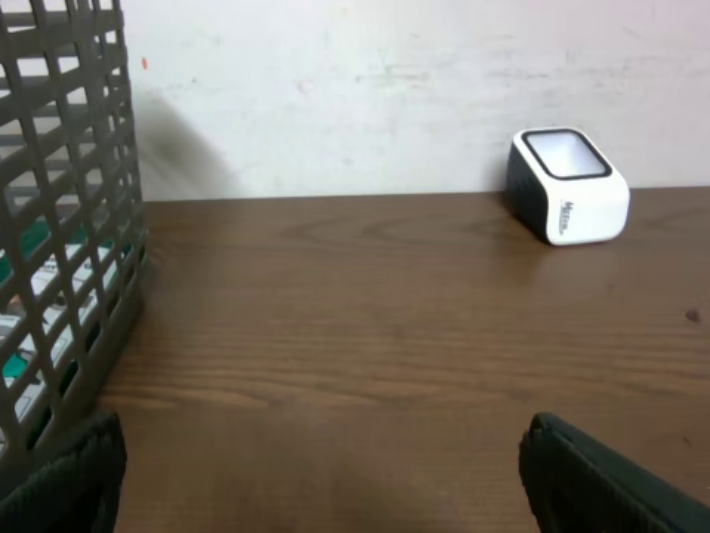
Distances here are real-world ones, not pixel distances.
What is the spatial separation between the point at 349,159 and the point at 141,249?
286 millimetres

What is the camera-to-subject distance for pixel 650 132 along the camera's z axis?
1.989 feet

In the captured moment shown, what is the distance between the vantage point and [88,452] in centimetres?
8.0

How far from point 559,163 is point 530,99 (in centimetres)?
10.4

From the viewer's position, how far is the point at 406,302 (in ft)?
1.389

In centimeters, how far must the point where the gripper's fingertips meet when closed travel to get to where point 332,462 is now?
20.6

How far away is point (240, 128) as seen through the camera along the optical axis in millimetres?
575

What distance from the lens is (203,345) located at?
371 mm

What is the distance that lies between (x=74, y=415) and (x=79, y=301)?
73 mm

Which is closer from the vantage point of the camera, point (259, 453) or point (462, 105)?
point (259, 453)

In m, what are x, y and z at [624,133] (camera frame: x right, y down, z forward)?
(0.326, -0.161, 0.606)

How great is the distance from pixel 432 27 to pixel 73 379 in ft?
1.606

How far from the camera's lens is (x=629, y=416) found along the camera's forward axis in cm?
31.9

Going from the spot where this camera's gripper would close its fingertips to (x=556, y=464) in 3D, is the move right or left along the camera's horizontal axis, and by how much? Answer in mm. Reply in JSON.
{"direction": "right", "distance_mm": 43}

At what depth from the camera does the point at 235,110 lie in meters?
0.565

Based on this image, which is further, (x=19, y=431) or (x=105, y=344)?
(x=105, y=344)

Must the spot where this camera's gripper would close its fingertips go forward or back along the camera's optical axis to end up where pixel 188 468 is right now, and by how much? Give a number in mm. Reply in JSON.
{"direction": "forward", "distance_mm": 183}

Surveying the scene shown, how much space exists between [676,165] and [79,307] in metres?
0.686

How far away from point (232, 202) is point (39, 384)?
1.252 ft

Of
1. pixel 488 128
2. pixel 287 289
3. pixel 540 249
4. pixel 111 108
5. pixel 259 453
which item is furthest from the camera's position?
pixel 488 128

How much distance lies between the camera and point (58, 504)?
2.82 inches

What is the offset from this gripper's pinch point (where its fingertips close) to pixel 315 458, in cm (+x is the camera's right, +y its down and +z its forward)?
(-1.6, 8.1, 19.2)

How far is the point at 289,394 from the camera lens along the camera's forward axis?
329 millimetres

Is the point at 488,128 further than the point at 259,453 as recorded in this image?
Yes

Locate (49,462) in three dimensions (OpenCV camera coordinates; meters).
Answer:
(-0.046, 0.030, 0.069)

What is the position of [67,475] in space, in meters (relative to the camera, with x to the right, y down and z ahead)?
(-0.046, 0.034, 0.073)

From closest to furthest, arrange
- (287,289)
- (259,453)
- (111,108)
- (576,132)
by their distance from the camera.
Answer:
1. (259,453)
2. (111,108)
3. (287,289)
4. (576,132)
